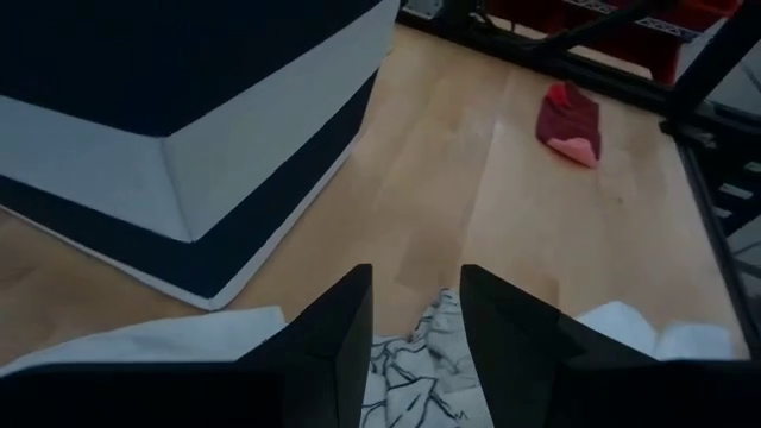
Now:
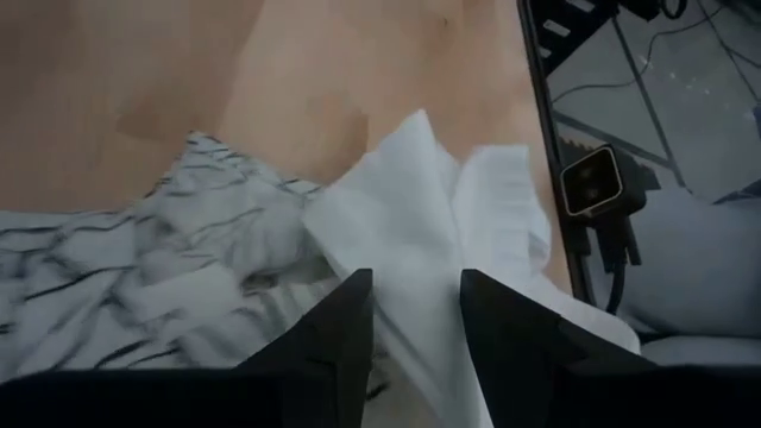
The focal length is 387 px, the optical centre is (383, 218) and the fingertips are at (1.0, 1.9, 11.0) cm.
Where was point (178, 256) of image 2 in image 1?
[457, 376]
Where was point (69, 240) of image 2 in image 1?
[397, 355]
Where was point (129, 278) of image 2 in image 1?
[437, 386]
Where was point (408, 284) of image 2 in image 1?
out of view
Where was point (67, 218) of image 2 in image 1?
[381, 338]
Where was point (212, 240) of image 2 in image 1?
[471, 368]
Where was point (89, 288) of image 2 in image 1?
[420, 388]
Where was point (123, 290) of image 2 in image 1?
[437, 393]
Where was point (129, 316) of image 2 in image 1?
[443, 410]
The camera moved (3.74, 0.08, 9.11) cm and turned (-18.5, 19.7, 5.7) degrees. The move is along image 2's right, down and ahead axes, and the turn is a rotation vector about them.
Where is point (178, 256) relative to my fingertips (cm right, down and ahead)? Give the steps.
In image 1: (457, 376)
Lens distortion: small
Without the rotation = (457, 376) rotated by (18.5, -19.7, -5.7) degrees = (329, 240)
Disparity in x = 329 - 178 = 151 px
Pixels from centre = 329 - 383 = -54 px
Depth = (focal length · move right - pixels from centre · move ahead) / disparity = (387 · 3.74 - (-54) · 9.11) / 151 = (1447.38 - (-491.94)) / 151 = 1939.32 / 151 = 12.8 cm
Right of the camera = (x - centre x) · depth / focal length = (178 - 383) · 12.8 / 387 = -6.8 cm
Down from the camera = (y - centre y) · depth / focal length = (256 - 218) · 12.8 / 387 = 1.3 cm
From the fingertips = (right, down, depth) - fingertips = (-6.8, 1.3, 12.8) - (1.0, 1.9, 11.0) = (-7.8, -0.6, 1.8) cm
Would closing now pinch that exact spot? no
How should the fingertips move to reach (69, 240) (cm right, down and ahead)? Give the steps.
In image 1: (397, 355)
Lens distortion: small
Without the rotation = (397, 355) rotated by (18.5, -19.7, -5.7) degrees = (270, 231)
Disparity in x = 270 - 69 = 201 px
Pixels from centre = 270 - 383 = -113 px
Depth = (focal length · move right - pixels from centre · move ahead) / disparity = (387 · 3.74 - (-113) · 9.11) / 201 = (1447.38 - (-1029.43)) / 201 = 2476.81 / 201 = 12.3 cm
Right of the camera = (x - centre x) · depth / focal length = (69 - 383) · 12.3 / 387 = -10.0 cm
Down from the camera = (y - centre y) · depth / focal length = (240 - 218) · 12.3 / 387 = 0.7 cm
From the fingertips = (right, down, depth) - fingertips = (-10.0, 0.7, 12.3) - (1.0, 1.9, 11.0) = (-11.0, -1.2, 1.3) cm
Would closing now pinch that exact spot? no
